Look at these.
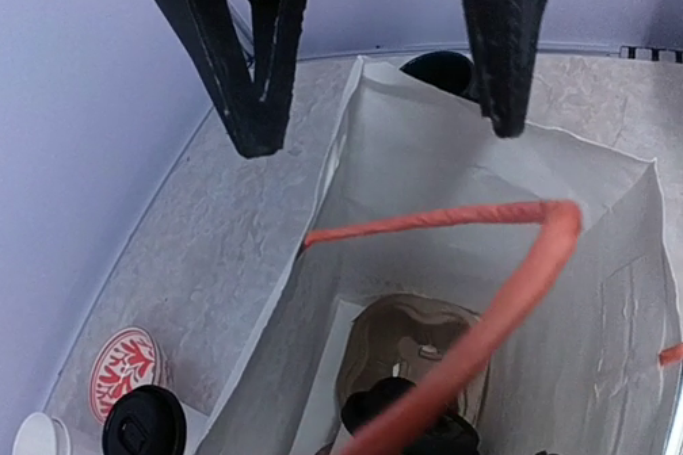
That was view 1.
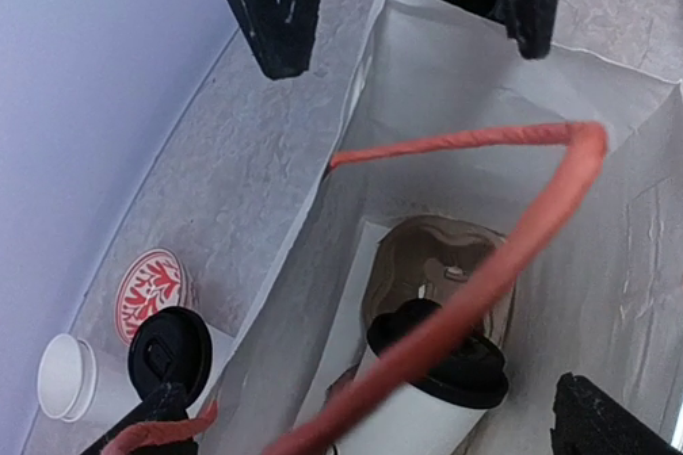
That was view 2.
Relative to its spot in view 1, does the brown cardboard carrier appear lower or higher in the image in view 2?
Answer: higher
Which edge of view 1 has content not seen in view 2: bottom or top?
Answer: top
